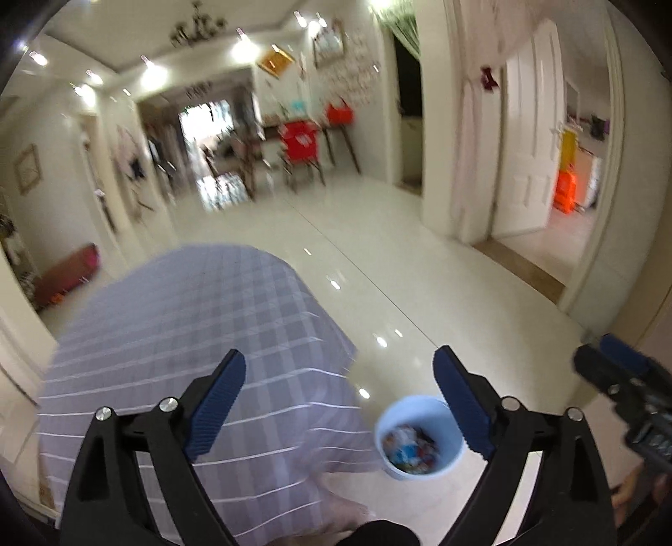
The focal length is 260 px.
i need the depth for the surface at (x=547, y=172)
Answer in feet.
4.9 feet.
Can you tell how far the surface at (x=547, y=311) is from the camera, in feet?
3.7 feet.
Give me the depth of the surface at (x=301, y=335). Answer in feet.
0.9 feet.
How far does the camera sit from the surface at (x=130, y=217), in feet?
9.9 feet.
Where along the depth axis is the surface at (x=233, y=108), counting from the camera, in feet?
11.9 feet.
